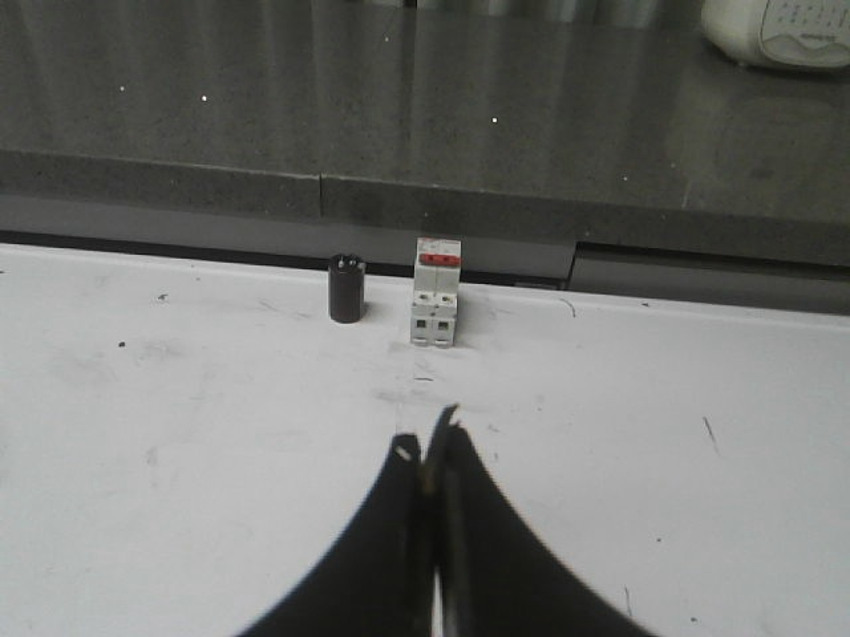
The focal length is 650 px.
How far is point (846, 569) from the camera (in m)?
0.389
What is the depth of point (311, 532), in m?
0.386
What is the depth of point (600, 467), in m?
0.439
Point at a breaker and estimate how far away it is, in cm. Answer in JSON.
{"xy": [438, 255], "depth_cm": 50.3}
